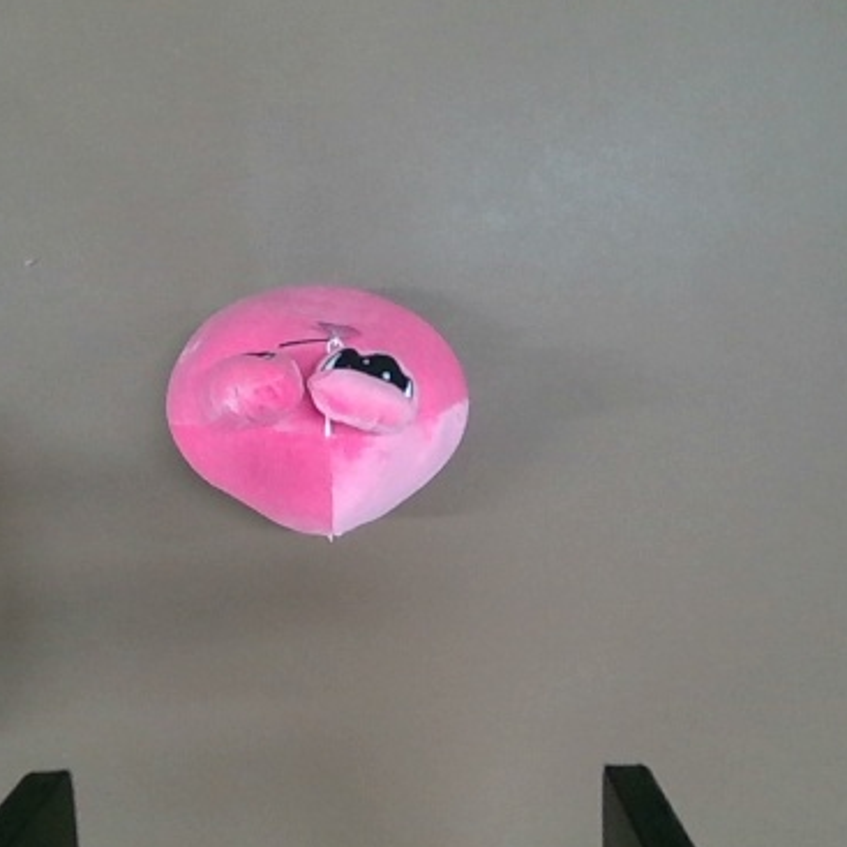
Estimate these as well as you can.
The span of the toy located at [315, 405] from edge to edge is 17.1 centimeters.
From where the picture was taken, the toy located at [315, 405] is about 47.1 centimeters away.
